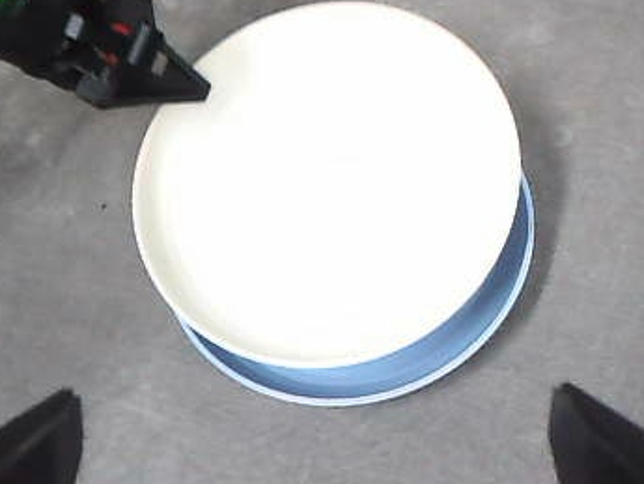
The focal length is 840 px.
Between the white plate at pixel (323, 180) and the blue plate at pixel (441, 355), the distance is 10.6cm.
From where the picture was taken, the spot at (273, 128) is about 44.2cm away.
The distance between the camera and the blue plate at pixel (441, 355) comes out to 41.1cm.
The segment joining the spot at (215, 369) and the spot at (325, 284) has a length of 8.5cm.
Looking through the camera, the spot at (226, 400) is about 43.8cm away.
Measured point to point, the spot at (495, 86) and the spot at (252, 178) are 13.1cm apart.
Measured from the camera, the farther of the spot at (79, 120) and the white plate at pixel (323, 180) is the spot at (79, 120).
